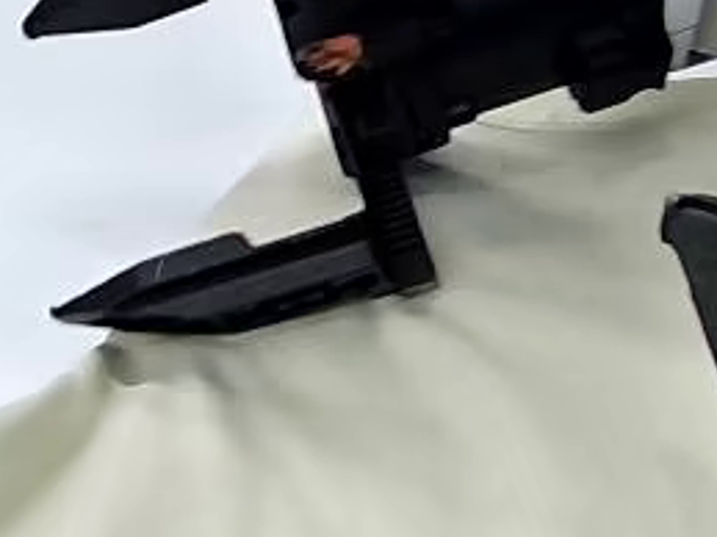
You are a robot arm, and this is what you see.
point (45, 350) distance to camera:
9.0 inches
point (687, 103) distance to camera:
11.0 inches
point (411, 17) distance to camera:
7.9 inches
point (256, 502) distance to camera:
7.6 inches
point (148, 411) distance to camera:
8.3 inches
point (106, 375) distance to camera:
8.6 inches
